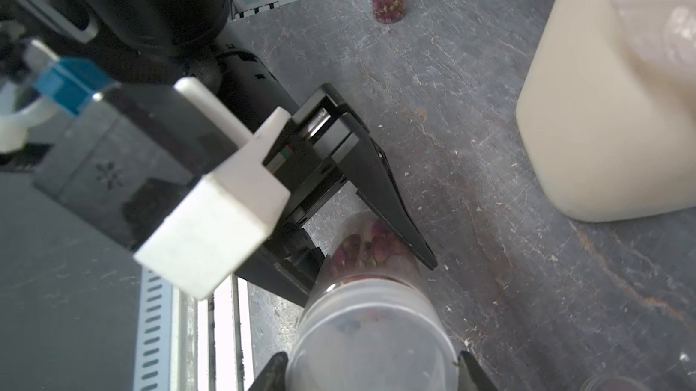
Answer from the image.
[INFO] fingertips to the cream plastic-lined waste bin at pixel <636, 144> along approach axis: 14 centimetres.
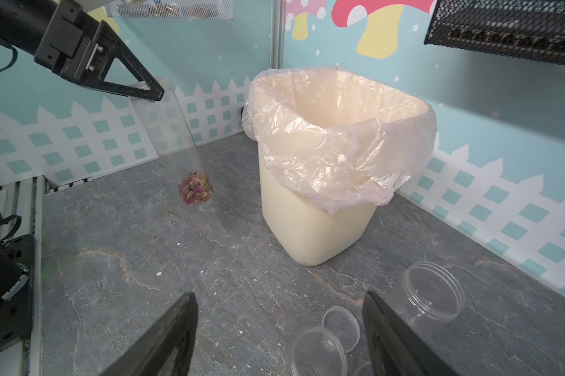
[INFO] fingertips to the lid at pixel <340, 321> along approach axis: 15 centimetres.
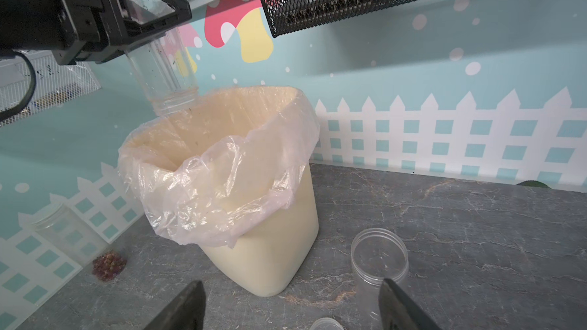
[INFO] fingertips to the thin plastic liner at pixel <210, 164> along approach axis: 11 centimetres.
